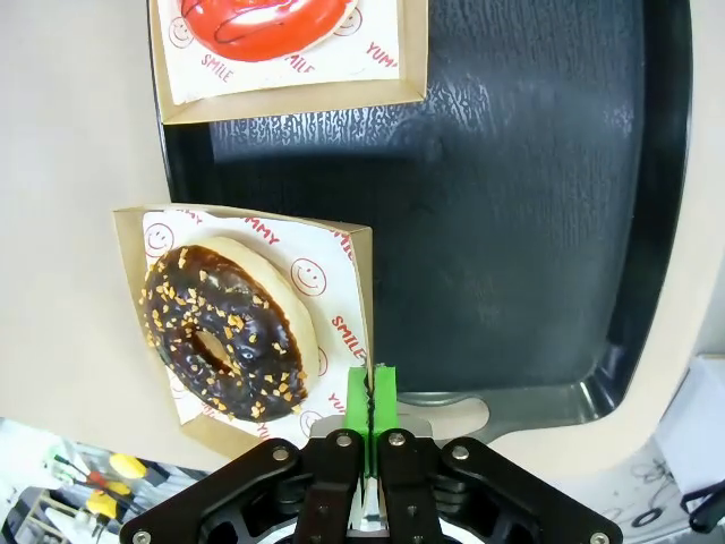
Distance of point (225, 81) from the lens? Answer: 19.1 cm.
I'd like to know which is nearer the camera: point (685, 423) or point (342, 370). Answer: Point (342, 370).
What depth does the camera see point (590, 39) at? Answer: 16.9 cm.
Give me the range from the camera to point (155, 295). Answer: 15.4 cm.
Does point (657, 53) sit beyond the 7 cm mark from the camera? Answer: Yep.
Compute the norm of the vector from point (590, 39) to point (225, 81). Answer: 19.6 cm.
